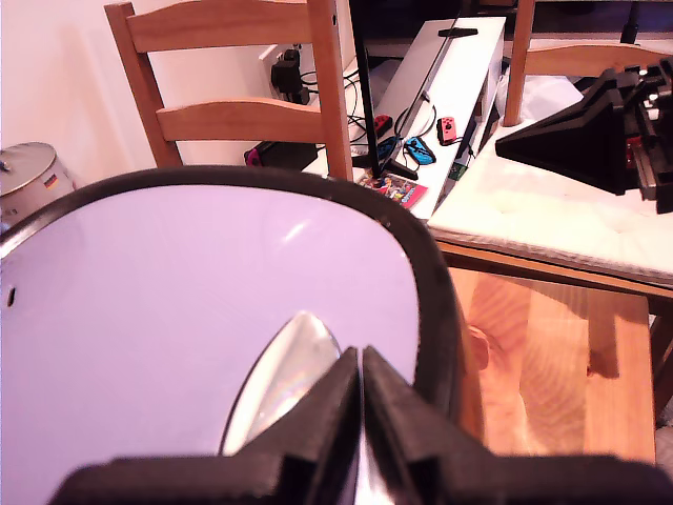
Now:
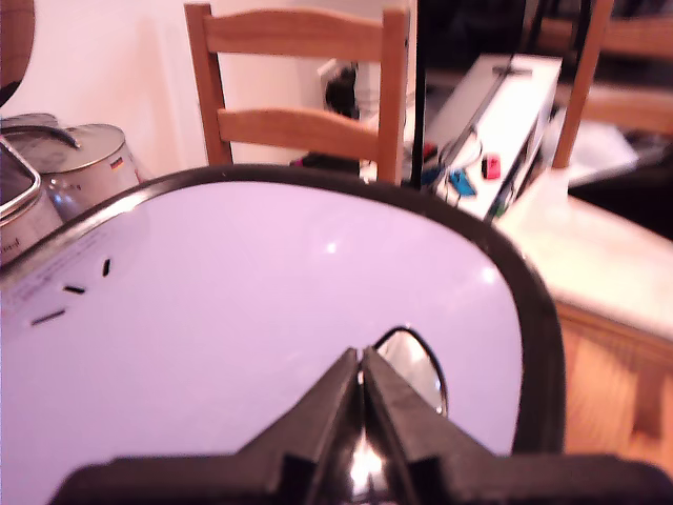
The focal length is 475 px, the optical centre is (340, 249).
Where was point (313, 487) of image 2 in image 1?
on the gripper
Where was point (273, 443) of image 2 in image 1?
on the gripper
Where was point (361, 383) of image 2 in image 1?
moved
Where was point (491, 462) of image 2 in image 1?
on the gripper
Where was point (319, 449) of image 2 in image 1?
on the gripper
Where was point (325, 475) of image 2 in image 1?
on the gripper
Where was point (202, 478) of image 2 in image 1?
on the gripper
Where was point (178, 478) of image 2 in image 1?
on the gripper
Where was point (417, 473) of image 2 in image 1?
on the gripper
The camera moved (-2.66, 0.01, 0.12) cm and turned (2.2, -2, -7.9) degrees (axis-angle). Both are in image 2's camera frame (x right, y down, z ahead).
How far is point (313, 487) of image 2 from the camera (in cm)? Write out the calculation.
Match in image 1: it moves with the camera, so can't triangulate
Estimated depth ≈ 7.3 cm
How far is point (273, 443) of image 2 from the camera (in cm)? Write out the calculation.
Match in image 1: it moves with the camera, so can't triangulate
Estimated depth ≈ 8.3 cm
